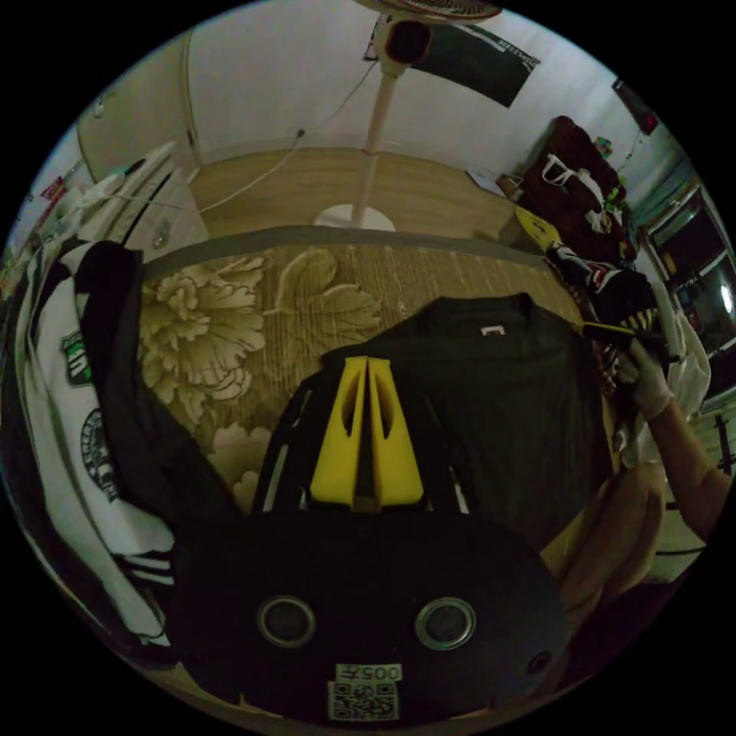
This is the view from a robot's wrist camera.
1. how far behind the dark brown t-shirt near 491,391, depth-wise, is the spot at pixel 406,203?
77.5 centimetres
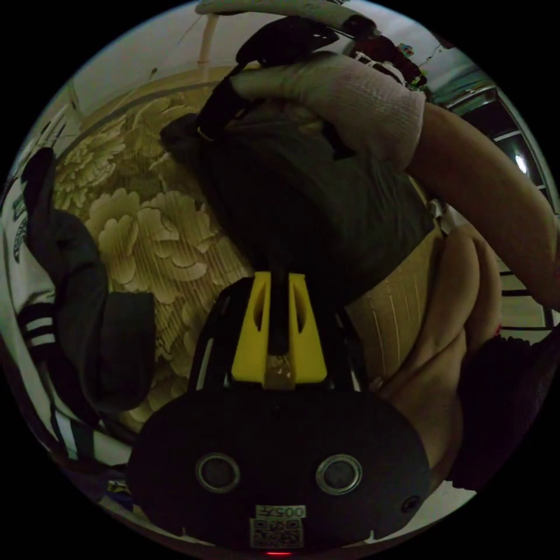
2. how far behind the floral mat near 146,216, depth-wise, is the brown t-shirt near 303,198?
7.6 centimetres
